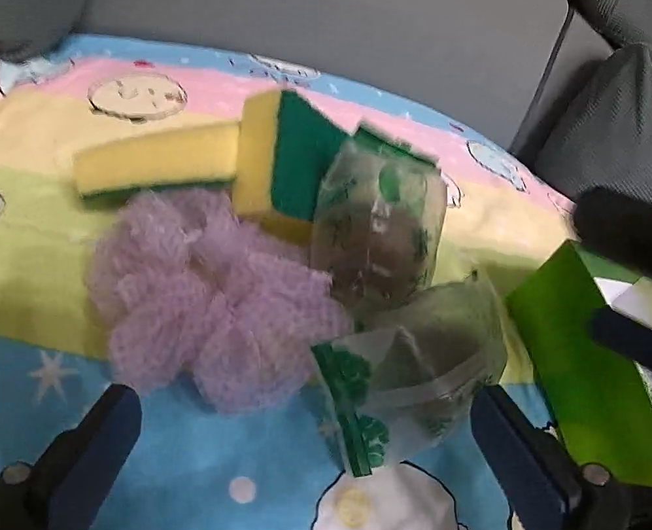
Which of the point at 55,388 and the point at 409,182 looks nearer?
the point at 55,388

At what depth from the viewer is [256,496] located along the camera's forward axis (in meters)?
0.145

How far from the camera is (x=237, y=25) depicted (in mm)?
450

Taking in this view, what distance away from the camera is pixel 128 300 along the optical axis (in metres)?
0.150

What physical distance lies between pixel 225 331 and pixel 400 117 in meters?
0.411

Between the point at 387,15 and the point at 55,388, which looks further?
the point at 387,15

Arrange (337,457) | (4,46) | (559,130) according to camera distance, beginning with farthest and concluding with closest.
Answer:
(559,130) > (4,46) > (337,457)

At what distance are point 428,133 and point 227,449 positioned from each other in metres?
0.431

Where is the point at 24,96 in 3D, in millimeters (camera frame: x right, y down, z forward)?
(-269, -155, 262)

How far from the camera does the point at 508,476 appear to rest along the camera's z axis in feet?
0.270

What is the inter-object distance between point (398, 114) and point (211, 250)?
15.14 inches

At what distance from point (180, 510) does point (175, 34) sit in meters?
0.526

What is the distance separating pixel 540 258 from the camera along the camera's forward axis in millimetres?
356

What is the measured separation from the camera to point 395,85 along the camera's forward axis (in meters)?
0.541

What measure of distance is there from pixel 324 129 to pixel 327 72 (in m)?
0.378

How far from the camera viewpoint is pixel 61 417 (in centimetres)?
13.3

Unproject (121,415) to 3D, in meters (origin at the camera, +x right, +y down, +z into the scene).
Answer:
(-0.053, 0.039, 0.090)

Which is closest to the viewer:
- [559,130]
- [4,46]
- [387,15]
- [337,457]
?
[337,457]

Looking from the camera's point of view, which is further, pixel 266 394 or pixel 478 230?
pixel 478 230

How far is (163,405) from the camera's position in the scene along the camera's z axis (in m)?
0.157

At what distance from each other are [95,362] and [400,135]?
1.254 feet

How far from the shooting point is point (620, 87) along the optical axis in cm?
45.4

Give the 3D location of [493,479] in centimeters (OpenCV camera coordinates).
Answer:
(9.3, 11.6, 18.4)
